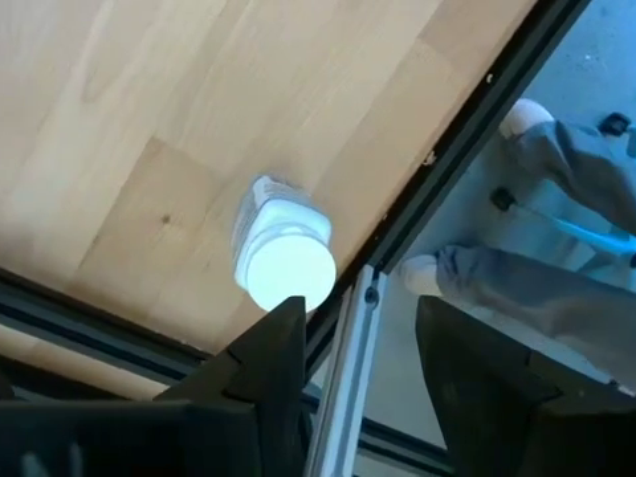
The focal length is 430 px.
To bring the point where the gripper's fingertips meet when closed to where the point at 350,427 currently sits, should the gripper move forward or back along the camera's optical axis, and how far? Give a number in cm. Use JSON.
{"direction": "forward", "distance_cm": 13.2}

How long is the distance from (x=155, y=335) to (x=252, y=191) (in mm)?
114

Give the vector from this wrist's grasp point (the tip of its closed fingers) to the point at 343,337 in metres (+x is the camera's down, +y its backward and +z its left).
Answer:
(0.042, -0.159, -0.007)

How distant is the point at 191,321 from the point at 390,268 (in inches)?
5.39

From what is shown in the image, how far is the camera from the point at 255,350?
0.074 meters

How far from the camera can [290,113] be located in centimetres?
24.1

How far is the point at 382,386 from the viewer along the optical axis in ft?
4.879

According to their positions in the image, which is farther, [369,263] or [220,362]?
[369,263]

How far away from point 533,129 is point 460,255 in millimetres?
399

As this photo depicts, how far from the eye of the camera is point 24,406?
35 millimetres

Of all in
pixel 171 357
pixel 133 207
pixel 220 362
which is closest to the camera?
pixel 220 362

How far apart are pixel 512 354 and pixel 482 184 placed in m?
1.233

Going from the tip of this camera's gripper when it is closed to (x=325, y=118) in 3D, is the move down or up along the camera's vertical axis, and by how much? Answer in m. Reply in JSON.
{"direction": "up", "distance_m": 0.089}

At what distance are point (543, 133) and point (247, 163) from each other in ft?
3.418

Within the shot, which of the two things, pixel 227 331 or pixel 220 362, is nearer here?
pixel 220 362

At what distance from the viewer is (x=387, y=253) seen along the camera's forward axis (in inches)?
11.56

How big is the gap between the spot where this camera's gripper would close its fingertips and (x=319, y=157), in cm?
16.2

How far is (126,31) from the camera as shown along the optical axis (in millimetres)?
205

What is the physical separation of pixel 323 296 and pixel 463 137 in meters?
0.153

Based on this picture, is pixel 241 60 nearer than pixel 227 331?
Yes

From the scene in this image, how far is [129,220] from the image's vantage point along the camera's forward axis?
0.792 feet

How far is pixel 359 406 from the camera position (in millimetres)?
249

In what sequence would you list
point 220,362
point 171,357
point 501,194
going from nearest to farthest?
1. point 220,362
2. point 171,357
3. point 501,194

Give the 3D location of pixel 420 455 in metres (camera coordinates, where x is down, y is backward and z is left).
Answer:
(0.183, -0.359, -0.087)

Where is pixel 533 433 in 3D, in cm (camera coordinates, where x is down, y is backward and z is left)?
(2.5, -5.4, -2.7)

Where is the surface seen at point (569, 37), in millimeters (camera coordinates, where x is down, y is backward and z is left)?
(-511, -1087, -639)

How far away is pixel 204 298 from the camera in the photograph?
27.3 centimetres
